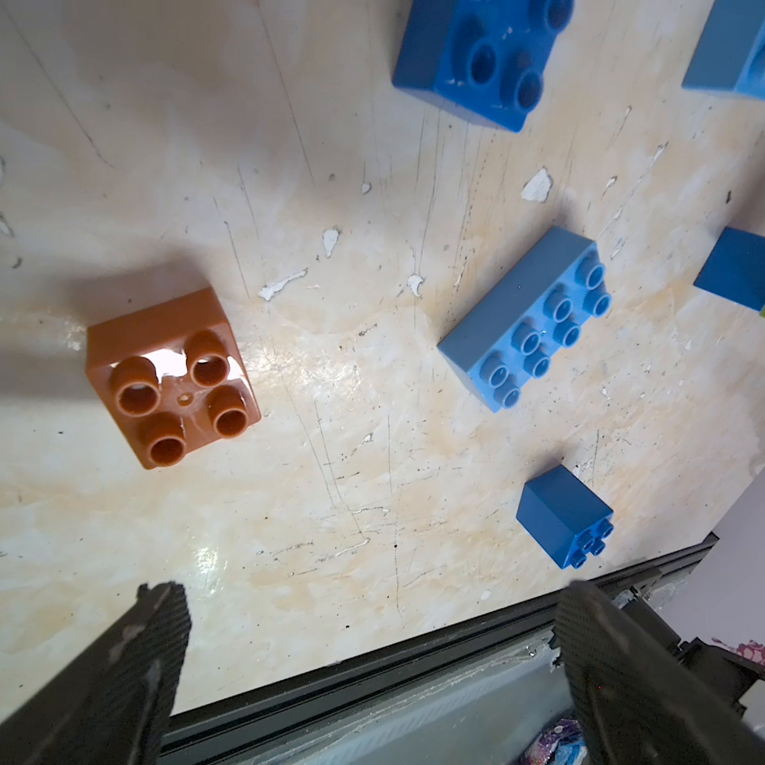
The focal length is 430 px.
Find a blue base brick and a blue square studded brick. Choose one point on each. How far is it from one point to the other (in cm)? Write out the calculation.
Blue base brick: at (530, 314), depth ≈ 15.2 cm
Blue square studded brick: at (475, 49), depth ≈ 9.2 cm
Gap in the image plane ≈ 5.8 cm
Depth gap = 15.2 - 9.2 = 6.0 cm
Straight-line distance = √(gap in the image plane² + depth gap²) = √(5.8² + 6.0²) = 8.3 cm
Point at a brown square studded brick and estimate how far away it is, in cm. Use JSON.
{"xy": [165, 364], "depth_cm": 9.7}
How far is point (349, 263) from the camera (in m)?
0.130
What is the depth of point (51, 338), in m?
0.102
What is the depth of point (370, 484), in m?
0.187
